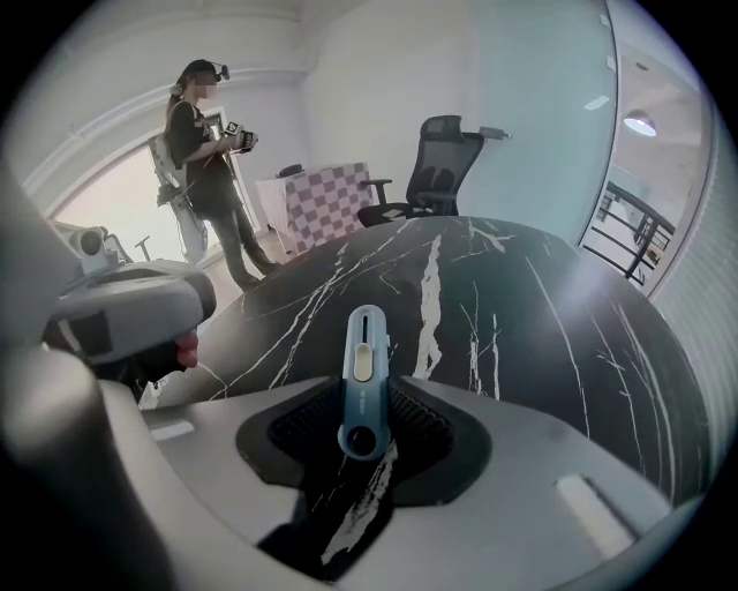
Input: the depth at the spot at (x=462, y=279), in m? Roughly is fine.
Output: 0.18 m
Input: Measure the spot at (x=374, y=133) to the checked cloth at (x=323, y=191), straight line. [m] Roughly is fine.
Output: 1.08 m
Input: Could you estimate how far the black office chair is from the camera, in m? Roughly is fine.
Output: 0.96 m
